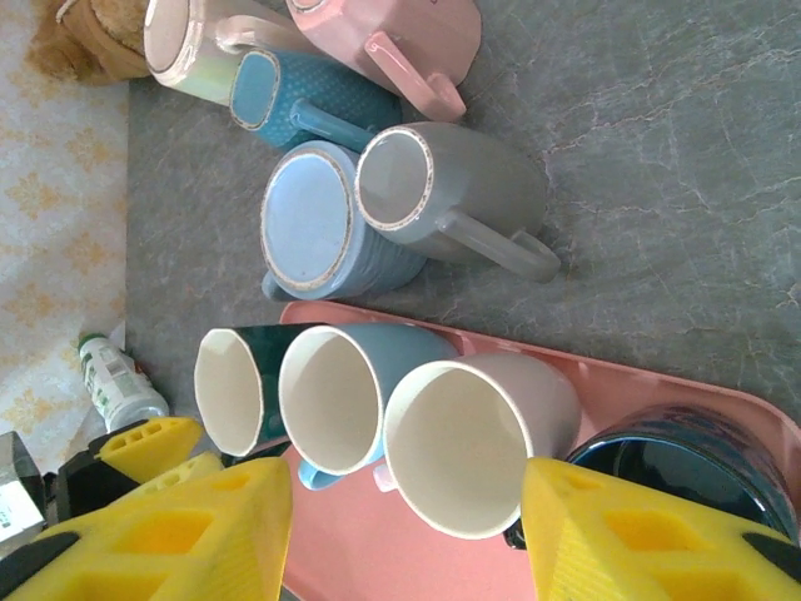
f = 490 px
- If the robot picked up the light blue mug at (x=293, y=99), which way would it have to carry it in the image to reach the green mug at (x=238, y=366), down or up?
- Down
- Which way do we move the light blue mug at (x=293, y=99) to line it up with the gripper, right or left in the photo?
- Right
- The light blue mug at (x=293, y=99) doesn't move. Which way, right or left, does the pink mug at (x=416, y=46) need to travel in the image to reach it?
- Left
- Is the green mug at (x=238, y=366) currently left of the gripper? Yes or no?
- Yes
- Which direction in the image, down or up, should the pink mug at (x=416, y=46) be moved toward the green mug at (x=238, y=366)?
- Down
